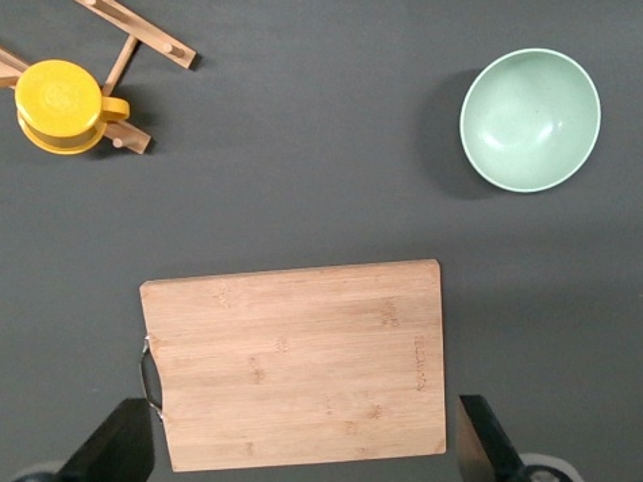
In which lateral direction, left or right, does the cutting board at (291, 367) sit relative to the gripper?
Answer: left
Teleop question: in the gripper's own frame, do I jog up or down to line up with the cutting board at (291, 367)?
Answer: down
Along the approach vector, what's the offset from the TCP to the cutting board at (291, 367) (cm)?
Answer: about 42 cm
